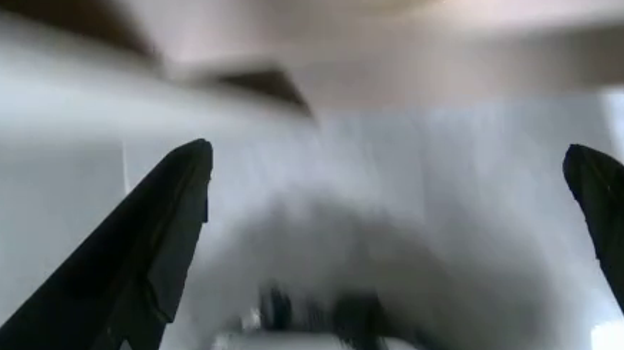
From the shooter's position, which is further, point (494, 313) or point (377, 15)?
point (494, 313)

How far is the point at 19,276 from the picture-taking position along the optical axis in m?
0.724

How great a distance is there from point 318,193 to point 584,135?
416 mm

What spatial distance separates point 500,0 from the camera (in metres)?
0.300

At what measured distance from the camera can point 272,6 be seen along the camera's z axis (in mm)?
364

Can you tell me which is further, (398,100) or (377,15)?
(398,100)

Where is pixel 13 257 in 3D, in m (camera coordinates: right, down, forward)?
(-0.425, 0.119, 0.714)

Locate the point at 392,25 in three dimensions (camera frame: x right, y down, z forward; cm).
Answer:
(5.8, -10.7, 32.9)

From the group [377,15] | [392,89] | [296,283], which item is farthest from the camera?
[296,283]

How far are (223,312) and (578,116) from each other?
0.672 meters

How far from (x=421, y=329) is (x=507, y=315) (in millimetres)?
134

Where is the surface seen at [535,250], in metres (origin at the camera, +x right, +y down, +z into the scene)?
(0.330, 0.112, 0.664)

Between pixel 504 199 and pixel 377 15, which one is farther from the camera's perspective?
pixel 504 199

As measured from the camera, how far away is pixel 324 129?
778 millimetres

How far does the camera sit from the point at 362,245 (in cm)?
76.4

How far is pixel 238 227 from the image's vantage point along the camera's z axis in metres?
0.846

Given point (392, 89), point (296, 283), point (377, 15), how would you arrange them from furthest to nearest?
point (296, 283), point (392, 89), point (377, 15)

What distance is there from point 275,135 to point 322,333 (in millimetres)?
386

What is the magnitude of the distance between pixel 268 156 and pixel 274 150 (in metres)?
0.015

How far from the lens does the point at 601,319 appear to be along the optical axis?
2.094ft

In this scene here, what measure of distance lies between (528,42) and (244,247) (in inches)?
22.25

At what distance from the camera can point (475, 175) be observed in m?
0.691

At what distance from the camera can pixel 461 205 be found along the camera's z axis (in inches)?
27.61
